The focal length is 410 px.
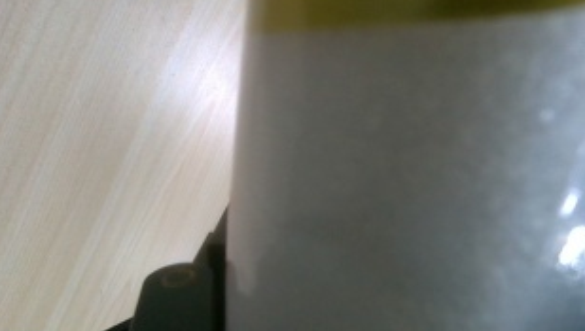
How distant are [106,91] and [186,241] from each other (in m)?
0.19

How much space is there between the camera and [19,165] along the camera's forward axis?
188 millimetres

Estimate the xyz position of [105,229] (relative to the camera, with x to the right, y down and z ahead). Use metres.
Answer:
(-0.115, 0.040, 0.261)

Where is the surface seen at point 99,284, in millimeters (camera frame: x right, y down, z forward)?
(-129, 80, 281)

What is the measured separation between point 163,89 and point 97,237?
0.10 m

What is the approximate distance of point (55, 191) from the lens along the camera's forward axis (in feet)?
0.70

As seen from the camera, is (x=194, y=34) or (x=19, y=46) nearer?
(x=19, y=46)

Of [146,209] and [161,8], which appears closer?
[161,8]

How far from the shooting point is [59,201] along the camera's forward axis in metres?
0.22

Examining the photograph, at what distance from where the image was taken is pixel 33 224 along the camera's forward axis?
0.21 meters

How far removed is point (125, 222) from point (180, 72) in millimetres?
104

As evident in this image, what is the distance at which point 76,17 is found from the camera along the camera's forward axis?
0.599ft

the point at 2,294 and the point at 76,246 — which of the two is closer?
the point at 2,294

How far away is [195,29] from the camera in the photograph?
25.8 centimetres

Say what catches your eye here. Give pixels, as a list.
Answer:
- bag [449, 188]

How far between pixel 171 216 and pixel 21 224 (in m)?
0.13

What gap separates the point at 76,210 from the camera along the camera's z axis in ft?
0.76

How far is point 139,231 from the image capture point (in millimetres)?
296
